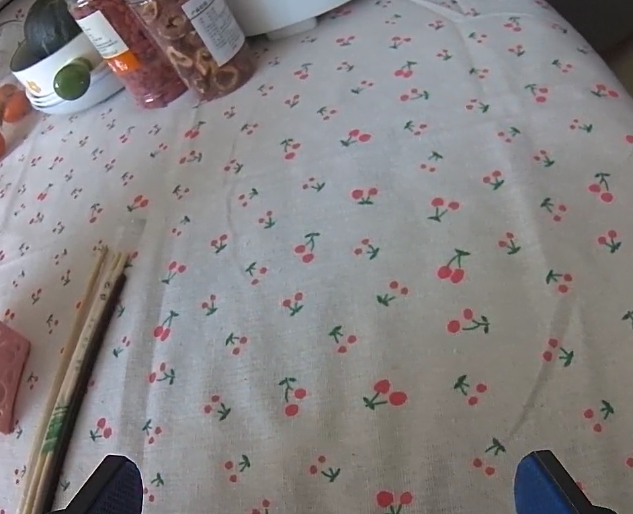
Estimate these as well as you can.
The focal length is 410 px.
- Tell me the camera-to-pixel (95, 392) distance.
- 9.8 inches
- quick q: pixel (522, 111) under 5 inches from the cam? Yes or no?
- No
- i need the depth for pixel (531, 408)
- 6.7 inches
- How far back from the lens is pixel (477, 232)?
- 8.8 inches
